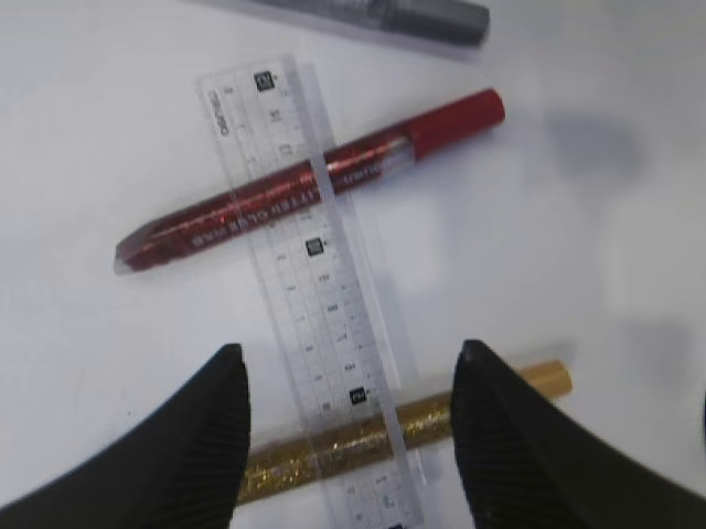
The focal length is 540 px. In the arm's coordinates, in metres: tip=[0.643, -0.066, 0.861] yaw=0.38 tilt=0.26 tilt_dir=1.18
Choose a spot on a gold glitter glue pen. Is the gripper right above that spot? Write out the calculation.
Gold glitter glue pen: at (375, 435)
Going straight down, the gripper lands at: (311, 273)
Gap right in the picture: about 0.020 m
Gap up in the picture: about -0.055 m
Picture right, in the arm's axes = (cos(yaw), sin(yaw)) = (cos(0.38), sin(0.38)) = (0.929, 0.371)
Picture up, in the arm's axes = (-sin(yaw), cos(yaw)) = (-0.371, 0.929)
Move = gap right * picture right + gap up * picture up = 0.020 * (0.929, 0.371) + (-0.055) * (-0.371, 0.929) = (0.039, -0.044) m
Target = tip + move = (0.643, -0.066) + (0.039, -0.044) = (0.682, -0.110) m
Distance to move = sqrt(0.039^2 + (-0.044)^2) = 0.059 m
Lined up (within 0.02 m)? 0.059 >= 0.02, so no
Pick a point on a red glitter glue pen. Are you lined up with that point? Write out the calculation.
Red glitter glue pen: at (310, 182)
Going straight down, the gripper lands at: (311, 273)
Gap right in the picture: about 0.000 m
Gap up in the picture: about 0.032 m
Picture right, in the arm's axes = (cos(yaw), sin(yaw)) = (cos(0.38), sin(0.38)) = (0.929, 0.371)
Picture up, in the arm's axes = (-sin(yaw), cos(yaw)) = (-0.371, 0.929)
Move = gap right * picture right + gap up * picture up = 0.000 * (0.929, 0.371) + 0.032 * (-0.371, 0.929) = (-0.012, 0.030) m
Target = tip + move = (0.643, -0.066) + (-0.012, 0.030) = (0.631, -0.036) m
Distance to move = sqrt((-0.012)^2 + 0.030^2) = 0.032 m
Lined up (within 0.02 m)? 0.032 >= 0.02, so no
